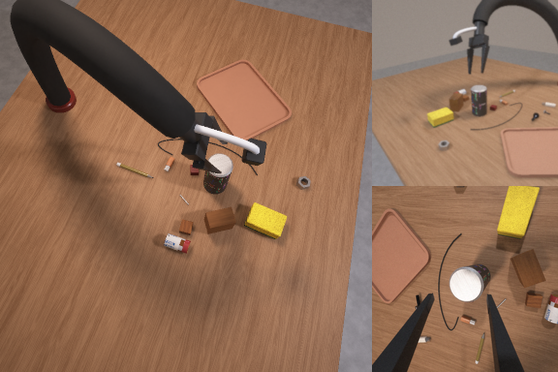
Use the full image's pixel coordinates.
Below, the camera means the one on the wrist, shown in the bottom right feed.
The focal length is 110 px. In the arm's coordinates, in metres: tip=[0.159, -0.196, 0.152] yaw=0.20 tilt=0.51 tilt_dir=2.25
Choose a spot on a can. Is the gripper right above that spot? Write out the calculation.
Can: at (469, 282)
Spot straight below the gripper: (472, 285)
Gap right in the picture ~ -0.006 m
Gap up in the picture ~ 0.006 m
Picture right, in the arm's axes = (cos(yaw), sin(yaw)) = (cos(0.20), sin(0.20)) = (0.980, 0.199)
Picture up, in the arm's axes = (-sin(yaw), cos(yaw)) = (-0.199, 0.980)
Move = gap right * picture right + gap up * picture up = -0.006 * (0.980, 0.199) + 0.006 * (-0.199, 0.980) = (-0.007, 0.005) m
Goal = tip + move = (0.159, -0.196) + (-0.007, 0.005) = (0.152, -0.191) m
Distance to move = sqrt((-0.007)**2 + 0.005**2) = 0.009 m
Lined up (within 0.02 m)? 0.009 < 0.02, so yes
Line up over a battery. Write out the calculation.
Battery: at (555, 308)
Spot straight below the gripper: (472, 285)
Gap right in the picture ~ 0.171 m
Gap up in the picture ~ -0.061 m
Picture right, in the arm's axes = (cos(yaw), sin(yaw)) = (cos(0.20), sin(0.20)) = (0.980, 0.199)
Picture up, in the arm's axes = (-sin(yaw), cos(yaw)) = (-0.199, 0.980)
Move = gap right * picture right + gap up * picture up = 0.171 * (0.980, 0.199) + (-0.061) * (-0.199, 0.980) = (0.180, -0.026) m
Goal = tip + move = (0.159, -0.196) + (0.180, -0.026) = (0.339, -0.222) m
Distance to move = sqrt(0.180**2 + (-0.026)**2) = 0.182 m
Lined up before moving (within 0.02 m)? 0.182 >= 0.02, so no
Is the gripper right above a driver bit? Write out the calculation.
Driver bit: at (501, 303)
Spot straight below the gripper: (472, 285)
Gap right in the picture ~ 0.052 m
Gap up in the picture ~ -0.074 m
Picture right, in the arm's axes = (cos(yaw), sin(yaw)) = (cos(0.20), sin(0.20)) = (0.980, 0.199)
Picture up, in the arm's axes = (-sin(yaw), cos(yaw)) = (-0.199, 0.980)
Move = gap right * picture right + gap up * picture up = 0.052 * (0.980, 0.199) + (-0.074) * (-0.199, 0.980) = (0.066, -0.062) m
Goal = tip + move = (0.159, -0.196) + (0.066, -0.062) = (0.225, -0.258) m
Distance to move = sqrt(0.066**2 + (-0.062)**2) = 0.091 m
Lined up (within 0.02 m)? 0.091 >= 0.02, so no
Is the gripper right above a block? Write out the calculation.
Block: at (528, 268)
Spot straight below the gripper: (472, 285)
Gap right in the picture ~ 0.099 m
Gap up in the picture ~ 0.029 m
Picture right, in the arm's axes = (cos(yaw), sin(yaw)) = (cos(0.20), sin(0.20)) = (0.980, 0.199)
Picture up, in the arm's axes = (-sin(yaw), cos(yaw)) = (-0.199, 0.980)
Move = gap right * picture right + gap up * picture up = 0.099 * (0.980, 0.199) + 0.029 * (-0.199, 0.980) = (0.091, 0.048) m
Goal = tip + move = (0.159, -0.196) + (0.091, 0.048) = (0.250, -0.148) m
Distance to move = sqrt(0.091**2 + 0.048**2) = 0.103 m
Lined up (within 0.02 m)? 0.103 >= 0.02, so no
